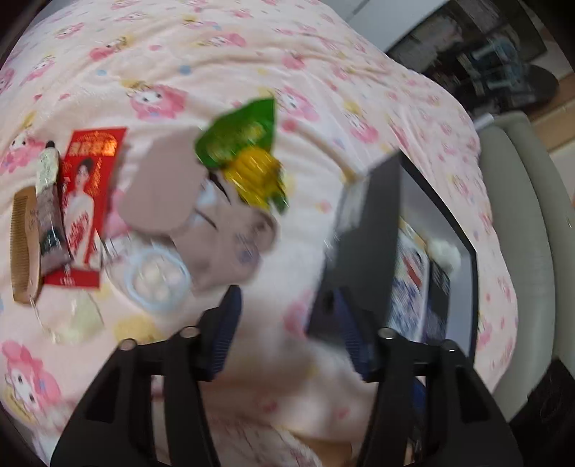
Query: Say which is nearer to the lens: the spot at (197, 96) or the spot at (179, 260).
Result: The spot at (179, 260)
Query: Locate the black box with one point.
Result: (363, 234)
